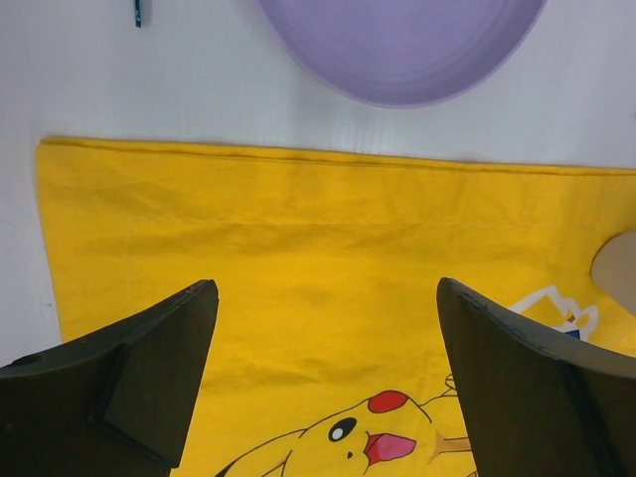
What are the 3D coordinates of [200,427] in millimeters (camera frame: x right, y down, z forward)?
(-100, 154, 314)

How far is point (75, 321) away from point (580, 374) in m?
0.289

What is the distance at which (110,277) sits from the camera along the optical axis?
255mm

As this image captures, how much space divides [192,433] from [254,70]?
28.1 centimetres

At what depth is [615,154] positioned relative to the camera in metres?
0.324

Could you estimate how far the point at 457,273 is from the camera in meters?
0.322

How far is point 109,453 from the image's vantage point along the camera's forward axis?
78 millimetres

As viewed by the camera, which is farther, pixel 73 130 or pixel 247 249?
pixel 247 249

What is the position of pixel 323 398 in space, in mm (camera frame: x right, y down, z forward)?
(0, 138, 333)

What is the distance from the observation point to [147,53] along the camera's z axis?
0.717ft

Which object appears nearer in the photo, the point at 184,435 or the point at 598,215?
the point at 184,435

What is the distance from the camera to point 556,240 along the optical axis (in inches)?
13.28

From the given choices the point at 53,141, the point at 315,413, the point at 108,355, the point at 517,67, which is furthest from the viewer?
the point at 315,413

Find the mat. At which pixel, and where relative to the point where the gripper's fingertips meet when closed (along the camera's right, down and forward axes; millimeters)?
(299,229), offset (-18, -26, 126)

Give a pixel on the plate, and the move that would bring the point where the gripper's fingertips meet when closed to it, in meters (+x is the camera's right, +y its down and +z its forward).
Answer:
(397,51), offset (0.048, -0.141, 0.101)

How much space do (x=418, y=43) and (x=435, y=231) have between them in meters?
0.134

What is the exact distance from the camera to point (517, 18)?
25.7cm

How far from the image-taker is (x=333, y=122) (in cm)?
25.8

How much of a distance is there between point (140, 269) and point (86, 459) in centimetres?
20.1
